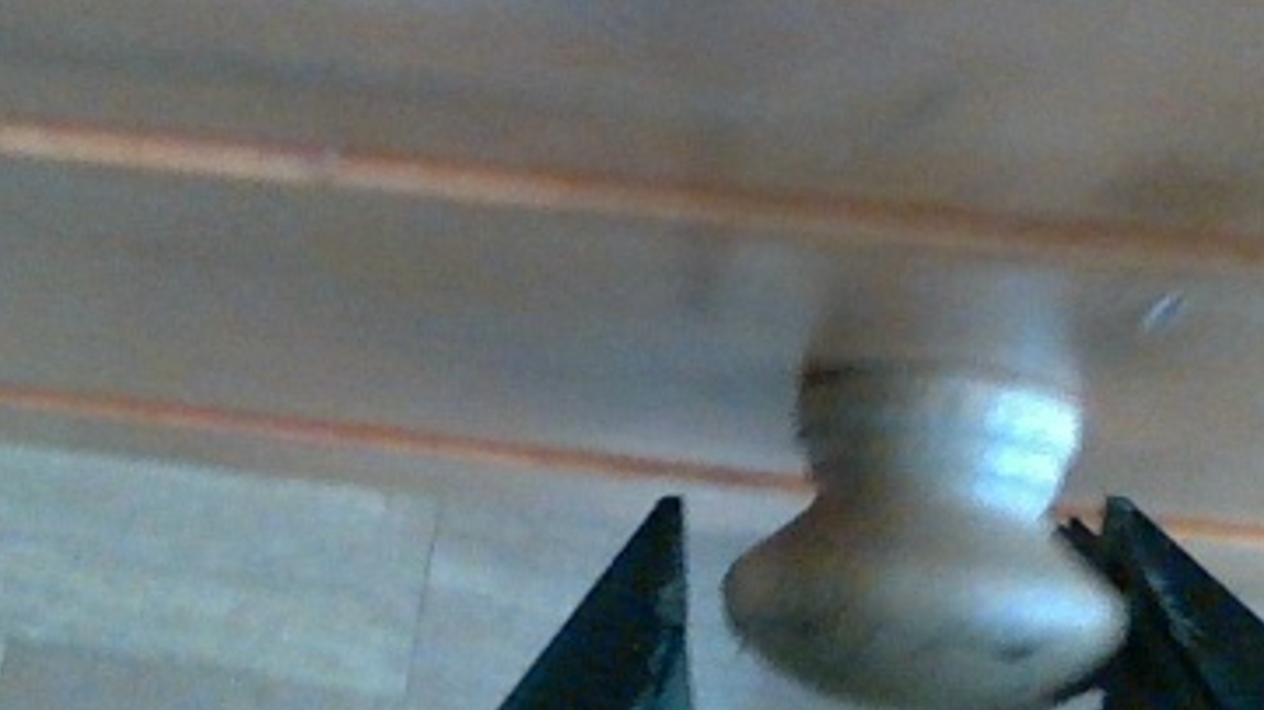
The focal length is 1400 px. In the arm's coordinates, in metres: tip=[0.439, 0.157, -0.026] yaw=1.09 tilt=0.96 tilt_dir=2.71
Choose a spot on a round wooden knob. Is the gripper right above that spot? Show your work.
Round wooden knob: pixel (929, 571)
Where the gripper would land: (858, 531)
Offset right in the picture ≈ 0.004 m
Offset up in the picture ≈ -0.007 m
Picture right, in the arm's axes = (cos(yaw), sin(yaw)) = (cos(1.09), sin(1.09)) = (0.462, 0.887)
Picture up, in the arm's axes = (-sin(yaw), cos(yaw)) = (-0.887, 0.462)
Move = offset right × picture right + offset up × picture up = 0.004 × (0.462, 0.887) + (-0.007) × (-0.887, 0.462) = (0.008, 0.000) m
Target = tip + move = (0.439, 0.157) + (0.008, 0.000) = (0.447, 0.157) m
Distance to move = √(0.008² + 0.000²) = 0.008 m
Lined up (within 0.02 m)? 0.008 < 0.02, so yes
